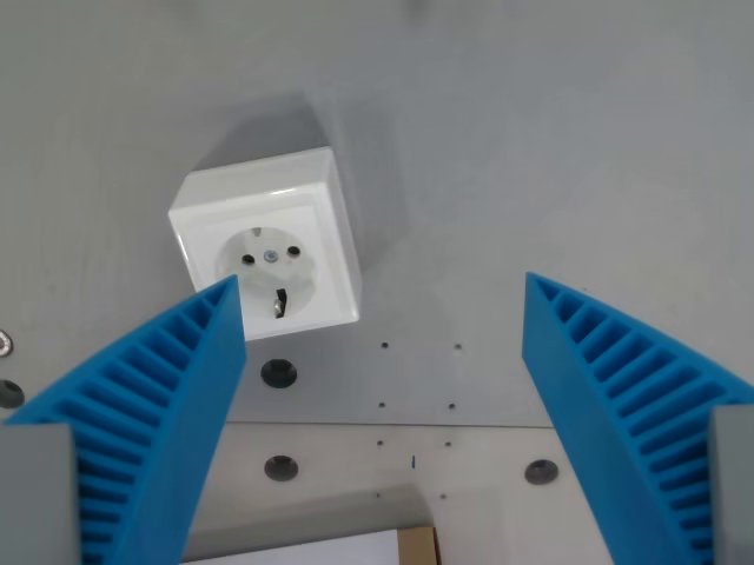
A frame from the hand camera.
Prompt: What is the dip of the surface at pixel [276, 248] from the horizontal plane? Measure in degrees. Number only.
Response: 21

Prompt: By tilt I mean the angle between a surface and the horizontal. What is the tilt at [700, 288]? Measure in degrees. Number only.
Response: 0

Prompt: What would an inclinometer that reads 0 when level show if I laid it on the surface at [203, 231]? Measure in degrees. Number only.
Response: 1

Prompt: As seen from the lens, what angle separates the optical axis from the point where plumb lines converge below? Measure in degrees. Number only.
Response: 26

